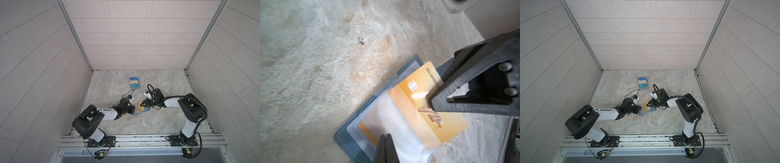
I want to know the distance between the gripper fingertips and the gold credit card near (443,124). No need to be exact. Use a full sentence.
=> From the end effector fingertips to the gold credit card near (443,124) it is 7 cm.
